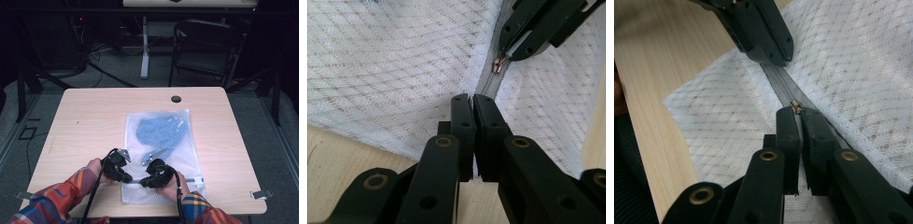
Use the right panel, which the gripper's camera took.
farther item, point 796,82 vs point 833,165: Point 796,82
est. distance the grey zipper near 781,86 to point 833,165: 7 cm
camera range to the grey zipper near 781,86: 12 cm
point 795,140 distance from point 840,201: 2 cm
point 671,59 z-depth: 17 cm
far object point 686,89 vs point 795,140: Point 686,89
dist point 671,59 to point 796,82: 11 cm
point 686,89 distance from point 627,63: 8 cm
